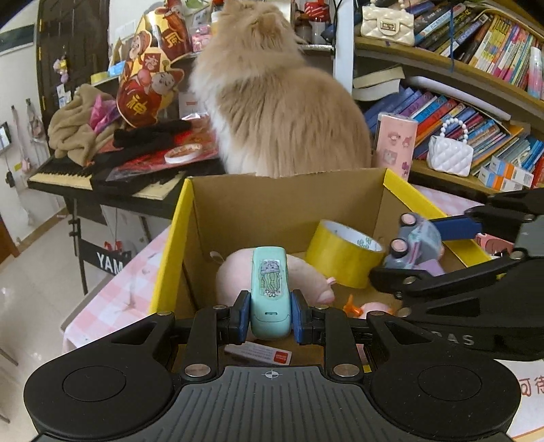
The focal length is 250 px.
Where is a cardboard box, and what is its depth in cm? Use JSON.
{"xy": [286, 201], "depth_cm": 28.0}
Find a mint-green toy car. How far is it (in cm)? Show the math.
Location: (270, 289)
Edge pixels: (250, 293), (290, 292)
Size in pixels = √((290 - 250)² + (293 - 292)²) = 40 px
Actual size ≈ 2.3 cm
Distance from the camera = focal length · actual size / size in pixels = 250 · 2.3 / 40 = 14.4 cm
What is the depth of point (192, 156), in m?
0.499
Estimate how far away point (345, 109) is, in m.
0.349
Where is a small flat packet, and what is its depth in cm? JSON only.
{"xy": [258, 354], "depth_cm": 18.5}
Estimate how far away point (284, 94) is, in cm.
33.3
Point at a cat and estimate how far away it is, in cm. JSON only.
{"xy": [272, 102], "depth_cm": 33.6}
